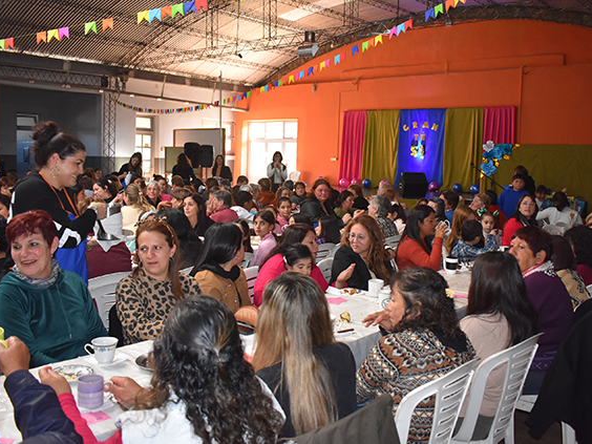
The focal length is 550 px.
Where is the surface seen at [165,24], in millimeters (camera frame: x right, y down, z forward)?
(-3151, -4759, 13200)

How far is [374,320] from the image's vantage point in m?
2.93

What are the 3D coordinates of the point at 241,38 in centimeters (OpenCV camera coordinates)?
(-143, -487, 1451)

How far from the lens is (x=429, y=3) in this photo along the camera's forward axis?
40.5 feet

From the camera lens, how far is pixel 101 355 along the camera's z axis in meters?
2.16

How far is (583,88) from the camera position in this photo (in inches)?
451

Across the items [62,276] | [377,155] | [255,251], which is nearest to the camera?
[62,276]

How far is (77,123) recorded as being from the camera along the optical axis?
15547mm

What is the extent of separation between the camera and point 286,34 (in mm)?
14634

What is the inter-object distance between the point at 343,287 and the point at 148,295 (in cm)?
167

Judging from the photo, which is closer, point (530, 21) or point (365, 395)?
point (365, 395)

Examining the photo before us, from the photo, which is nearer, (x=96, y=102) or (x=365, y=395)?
(x=365, y=395)

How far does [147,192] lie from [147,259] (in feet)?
17.0

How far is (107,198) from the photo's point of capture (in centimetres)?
747

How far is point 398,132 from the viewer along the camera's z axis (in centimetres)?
1396

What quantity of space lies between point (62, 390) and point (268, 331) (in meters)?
0.63

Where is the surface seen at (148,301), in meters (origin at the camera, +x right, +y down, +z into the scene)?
(-0.72, 0.39, 2.68)

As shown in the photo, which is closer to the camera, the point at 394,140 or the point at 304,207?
the point at 304,207

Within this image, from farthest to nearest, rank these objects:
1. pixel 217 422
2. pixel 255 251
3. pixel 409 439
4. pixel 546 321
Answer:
1. pixel 255 251
2. pixel 546 321
3. pixel 409 439
4. pixel 217 422

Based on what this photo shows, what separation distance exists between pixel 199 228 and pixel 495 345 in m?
3.59

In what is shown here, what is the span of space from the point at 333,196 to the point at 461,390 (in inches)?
262

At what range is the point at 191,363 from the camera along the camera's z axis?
1.30 meters

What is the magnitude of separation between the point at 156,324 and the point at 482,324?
1518 millimetres
